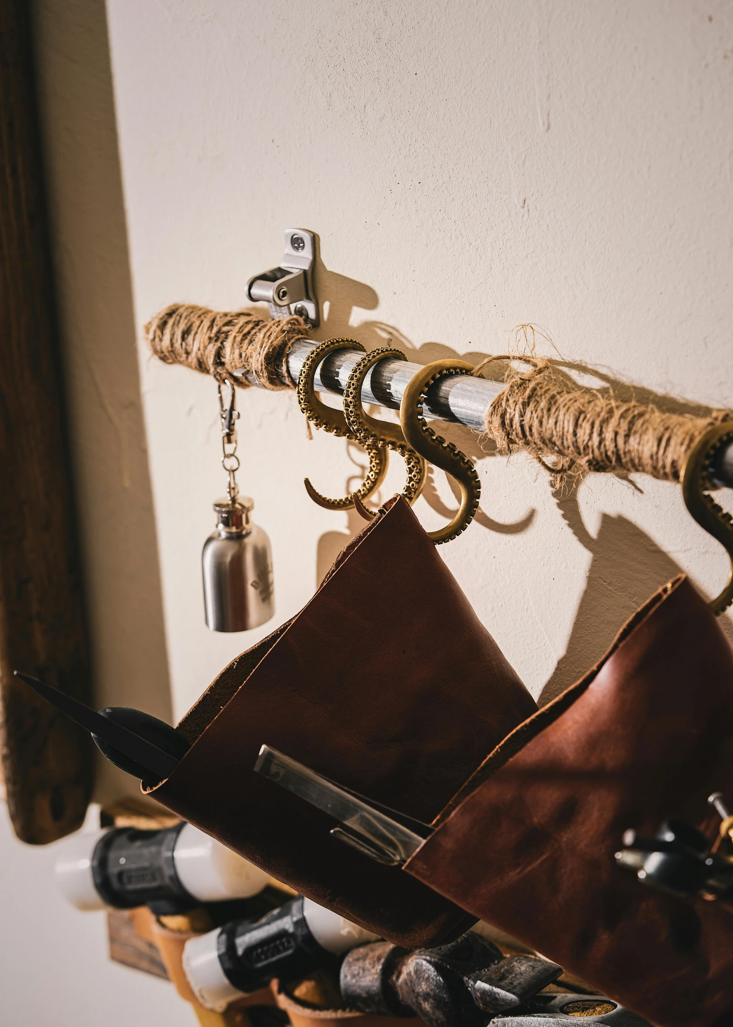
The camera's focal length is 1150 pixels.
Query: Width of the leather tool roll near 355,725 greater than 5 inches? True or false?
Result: True.
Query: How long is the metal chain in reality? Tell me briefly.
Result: Along its longest axis, the metal chain measures 2.6 inches.
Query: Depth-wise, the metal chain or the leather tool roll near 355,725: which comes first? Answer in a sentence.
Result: The metal chain and the leather tool roll near 355,725 differ in depth, and the closer of them is the leather tool roll.
